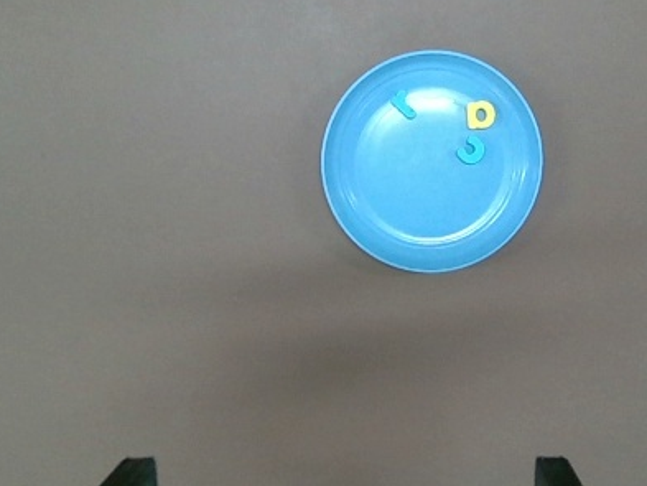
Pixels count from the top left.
- For a two-finger grasp, how wide is the blue plate seen at (x=417, y=198)? (in metres) Answer in JSON.
- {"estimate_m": 0.199}
